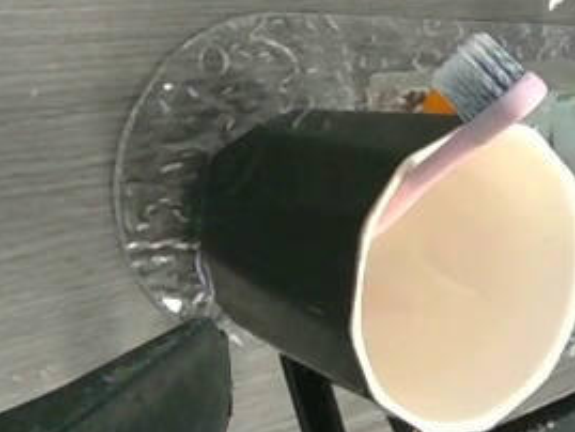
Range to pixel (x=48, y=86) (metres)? 0.294 m
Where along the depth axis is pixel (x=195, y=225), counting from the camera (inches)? 12.7 in
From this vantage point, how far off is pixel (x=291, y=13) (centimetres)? 33.0 cm
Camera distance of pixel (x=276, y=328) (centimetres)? 25.4 cm
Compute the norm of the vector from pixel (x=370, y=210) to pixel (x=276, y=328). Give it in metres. 0.054 m
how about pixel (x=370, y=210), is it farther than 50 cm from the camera no
